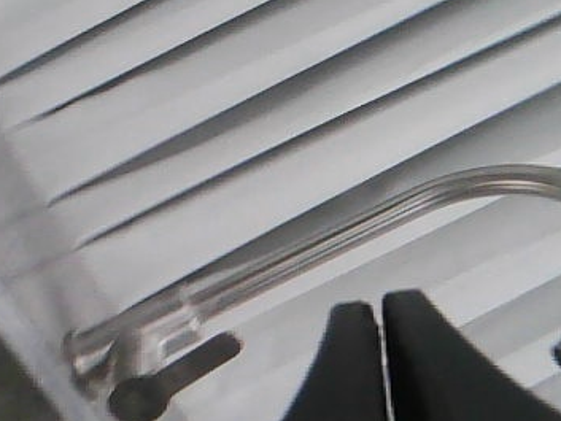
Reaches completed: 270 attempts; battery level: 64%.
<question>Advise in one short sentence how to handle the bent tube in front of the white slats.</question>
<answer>Grip it gently and avoid scraping the slats behind it.</answer>
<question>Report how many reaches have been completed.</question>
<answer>270 reach attempts have been completed.</answer>
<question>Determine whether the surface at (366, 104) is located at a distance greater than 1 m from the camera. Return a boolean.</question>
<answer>false</answer>
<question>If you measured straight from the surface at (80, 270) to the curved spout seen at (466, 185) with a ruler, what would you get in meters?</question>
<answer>0.332 m</answer>
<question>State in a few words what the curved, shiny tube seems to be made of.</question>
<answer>Polished or brushed metal</answer>
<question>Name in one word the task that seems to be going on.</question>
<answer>Reaching</answer>
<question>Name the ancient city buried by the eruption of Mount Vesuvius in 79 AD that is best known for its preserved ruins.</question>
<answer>Pompeii</answer>
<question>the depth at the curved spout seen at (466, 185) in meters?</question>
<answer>0.527 m</answer>
